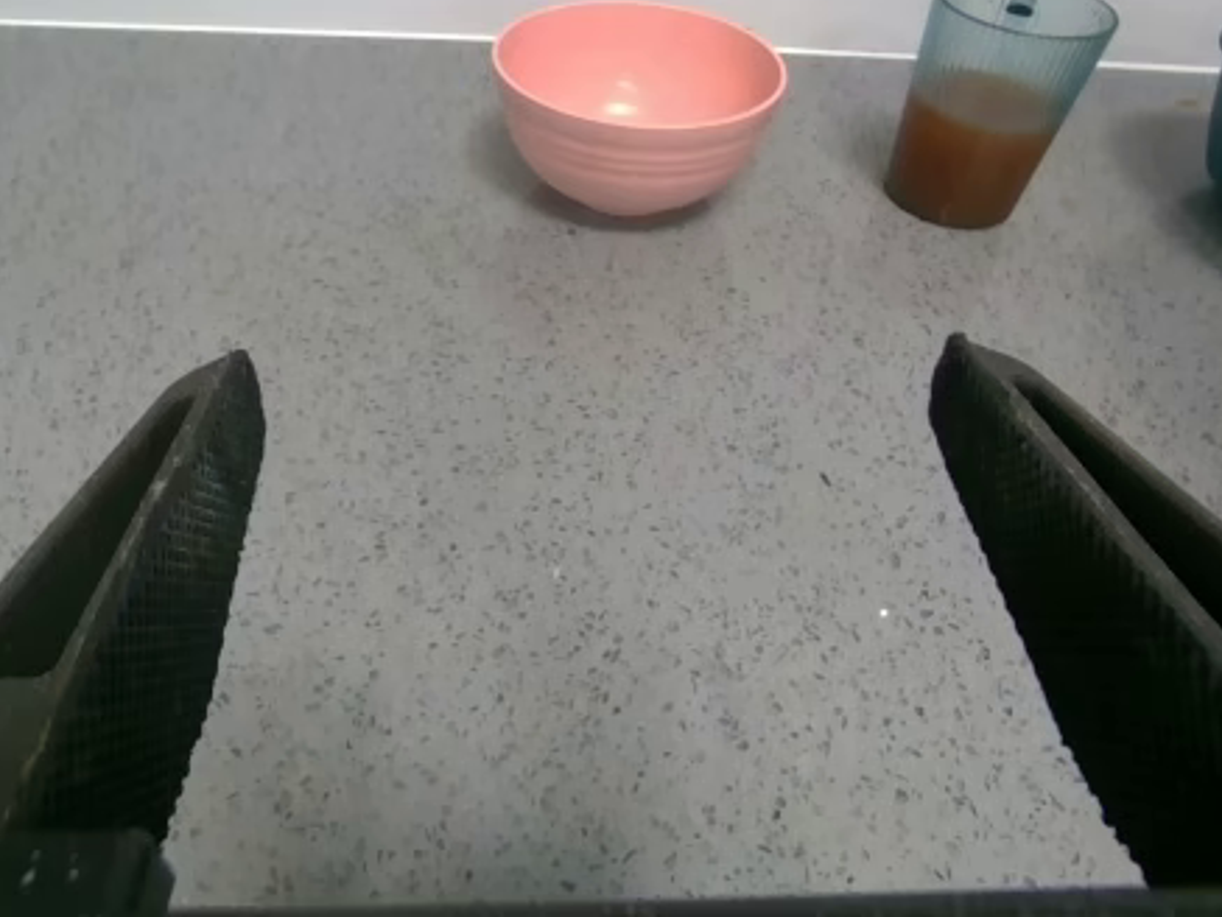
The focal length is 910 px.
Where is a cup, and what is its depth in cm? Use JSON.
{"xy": [1005, 96], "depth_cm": 43.0}
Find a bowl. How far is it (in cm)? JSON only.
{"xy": [638, 102], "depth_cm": 52.0}
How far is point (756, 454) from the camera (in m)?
0.36
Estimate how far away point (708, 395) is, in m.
0.39
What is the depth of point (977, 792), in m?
0.27
